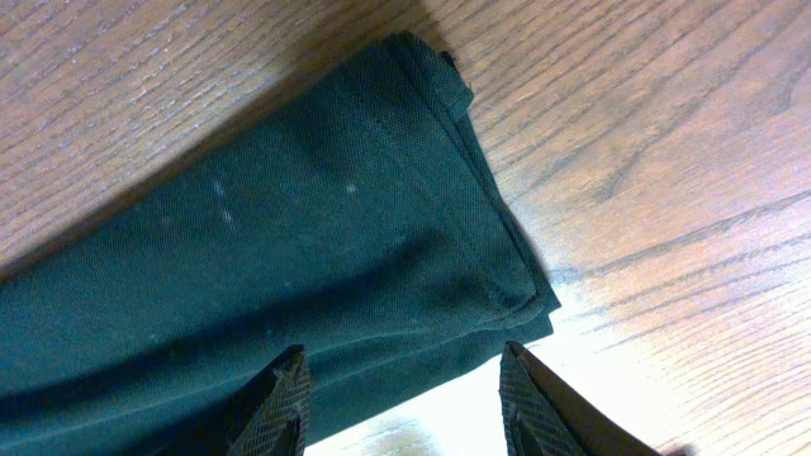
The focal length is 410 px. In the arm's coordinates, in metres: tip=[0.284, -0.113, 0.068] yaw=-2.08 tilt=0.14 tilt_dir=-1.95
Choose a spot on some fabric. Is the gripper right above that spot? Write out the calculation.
Fabric: pixel (331, 241)
Spot straight below the gripper: (376, 235)
Error right in the image ≈ -0.018 m
Error up in the image ≈ -0.002 m
Image right, in the arm's axes = (cos(yaw), sin(yaw)) = (cos(-2.08), sin(-2.08)) = (-0.487, -0.873)
Image up, in the arm's axes = (-sin(yaw), cos(yaw)) = (0.873, -0.487)
Move = error right × image right + error up × image up = -0.018 × (-0.487, -0.873) + (-0.002) × (0.873, -0.487) = (0.007, 0.017) m
Goal = tip + move = (0.284, -0.113) + (0.007, 0.017) = (0.291, -0.096) m
Length of the move = √(0.007² + 0.017²) = 0.018 m
Lined up (within 0.02 m)? 0.018 < 0.02, so yes
